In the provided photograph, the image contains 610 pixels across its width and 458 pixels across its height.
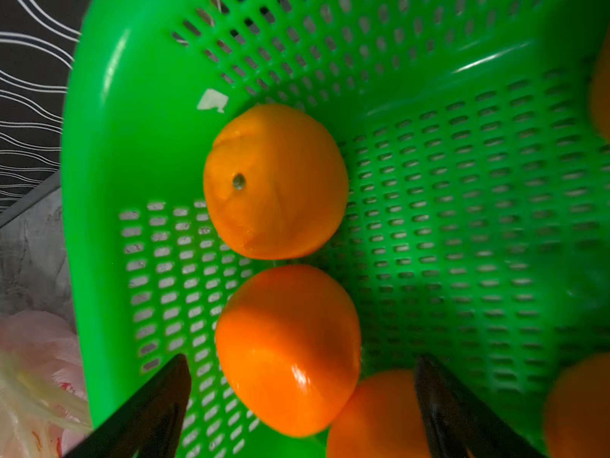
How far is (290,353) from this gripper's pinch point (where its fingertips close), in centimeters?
1.1

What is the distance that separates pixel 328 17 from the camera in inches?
3.95

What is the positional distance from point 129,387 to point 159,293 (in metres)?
0.037

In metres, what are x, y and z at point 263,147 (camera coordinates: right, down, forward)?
(-0.017, -0.032, 0.107)

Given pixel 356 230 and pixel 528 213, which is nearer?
pixel 528 213

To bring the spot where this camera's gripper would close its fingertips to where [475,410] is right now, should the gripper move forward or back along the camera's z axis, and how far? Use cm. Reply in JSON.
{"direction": "back", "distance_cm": 2.5}

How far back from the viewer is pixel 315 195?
0.361 feet

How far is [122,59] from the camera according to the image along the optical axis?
3.72 inches

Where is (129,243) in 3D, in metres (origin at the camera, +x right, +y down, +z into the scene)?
(-0.080, 0.006, 0.116)

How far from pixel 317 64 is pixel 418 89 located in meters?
0.051

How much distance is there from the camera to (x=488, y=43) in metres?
0.108

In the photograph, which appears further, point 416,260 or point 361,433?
point 416,260

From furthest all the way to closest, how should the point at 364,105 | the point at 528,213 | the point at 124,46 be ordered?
the point at 364,105 → the point at 528,213 → the point at 124,46

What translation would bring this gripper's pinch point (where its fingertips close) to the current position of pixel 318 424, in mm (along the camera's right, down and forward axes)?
(5, 29, 15)

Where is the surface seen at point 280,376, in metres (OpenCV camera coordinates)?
(-0.010, 0.058, 0.109)

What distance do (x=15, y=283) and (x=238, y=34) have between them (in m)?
0.563

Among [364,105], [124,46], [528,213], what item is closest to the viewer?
[124,46]

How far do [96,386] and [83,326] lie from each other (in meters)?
0.024

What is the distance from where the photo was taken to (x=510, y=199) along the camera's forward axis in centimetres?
11.5

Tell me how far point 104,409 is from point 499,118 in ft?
0.676

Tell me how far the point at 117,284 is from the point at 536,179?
0.188 metres

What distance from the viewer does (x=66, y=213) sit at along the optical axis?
108 millimetres

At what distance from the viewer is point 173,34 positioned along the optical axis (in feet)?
0.315

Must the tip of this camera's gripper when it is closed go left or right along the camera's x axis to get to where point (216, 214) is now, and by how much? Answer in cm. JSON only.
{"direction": "left", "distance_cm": 4.3}

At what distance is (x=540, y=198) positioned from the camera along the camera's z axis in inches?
4.36

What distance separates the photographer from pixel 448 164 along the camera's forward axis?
0.124 m

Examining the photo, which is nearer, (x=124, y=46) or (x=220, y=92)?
(x=124, y=46)
